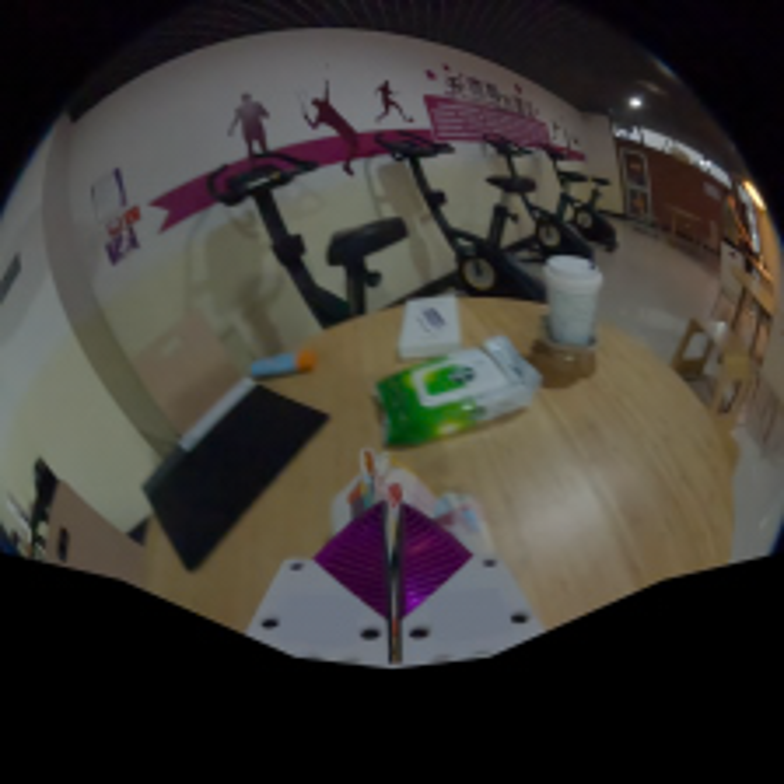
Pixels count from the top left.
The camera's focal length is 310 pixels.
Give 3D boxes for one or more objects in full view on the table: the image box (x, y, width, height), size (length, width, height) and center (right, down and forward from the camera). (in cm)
green wet wipes package: [374, 336, 168, 108]; [20.8, 10.8, 4.6]; [8.6, 0.2, 40.9] cm

